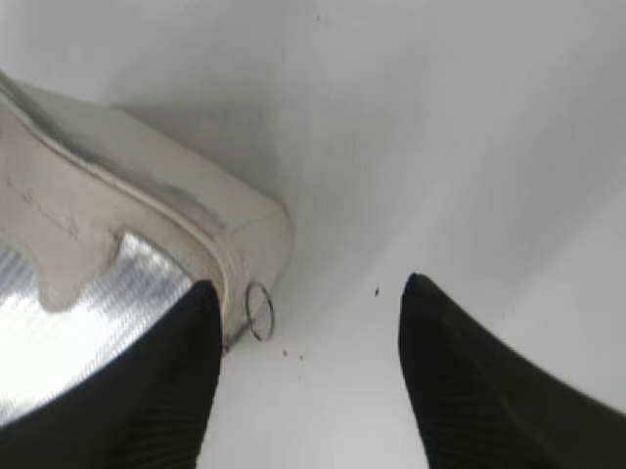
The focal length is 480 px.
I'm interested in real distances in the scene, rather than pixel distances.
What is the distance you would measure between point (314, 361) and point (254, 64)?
0.20m

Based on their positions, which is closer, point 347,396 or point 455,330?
point 455,330

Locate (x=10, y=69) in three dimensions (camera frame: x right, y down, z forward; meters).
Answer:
(-0.222, -0.107, 0.352)

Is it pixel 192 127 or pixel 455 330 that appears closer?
pixel 455 330

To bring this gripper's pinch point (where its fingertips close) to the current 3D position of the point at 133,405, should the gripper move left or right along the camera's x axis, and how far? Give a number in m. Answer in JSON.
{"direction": "left", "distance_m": 0.025}

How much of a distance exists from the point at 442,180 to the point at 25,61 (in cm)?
30.5

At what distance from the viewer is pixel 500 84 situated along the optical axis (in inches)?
11.14

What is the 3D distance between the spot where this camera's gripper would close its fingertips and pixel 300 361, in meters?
0.22

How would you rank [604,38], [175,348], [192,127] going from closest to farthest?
[175,348] < [604,38] < [192,127]

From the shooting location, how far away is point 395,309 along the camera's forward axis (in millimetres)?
310

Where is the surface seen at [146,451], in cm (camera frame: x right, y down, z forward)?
(-2.4, 3.4, 7.0)

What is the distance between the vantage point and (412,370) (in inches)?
4.30

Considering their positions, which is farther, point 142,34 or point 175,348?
point 142,34

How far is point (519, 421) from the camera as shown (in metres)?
0.06

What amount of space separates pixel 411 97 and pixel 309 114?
0.06 meters

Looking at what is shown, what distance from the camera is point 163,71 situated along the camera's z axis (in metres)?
0.33

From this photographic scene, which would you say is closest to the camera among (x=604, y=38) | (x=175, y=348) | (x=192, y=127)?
(x=175, y=348)

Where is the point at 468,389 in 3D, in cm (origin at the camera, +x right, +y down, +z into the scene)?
(2.4, 2.7, 7.6)

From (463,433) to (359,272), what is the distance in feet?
0.77

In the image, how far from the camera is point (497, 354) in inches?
3.28

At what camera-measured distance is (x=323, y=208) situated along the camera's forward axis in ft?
1.03

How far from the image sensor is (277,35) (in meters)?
0.31

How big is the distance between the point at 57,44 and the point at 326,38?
0.634 feet

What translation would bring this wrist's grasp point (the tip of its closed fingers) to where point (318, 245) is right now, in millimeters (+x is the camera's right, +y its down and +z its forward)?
(3, -6, 196)

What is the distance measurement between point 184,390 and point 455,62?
25.6 cm

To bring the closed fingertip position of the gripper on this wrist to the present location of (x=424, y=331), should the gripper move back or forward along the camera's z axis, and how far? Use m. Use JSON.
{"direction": "back", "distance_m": 0.022}

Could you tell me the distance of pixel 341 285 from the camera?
316mm
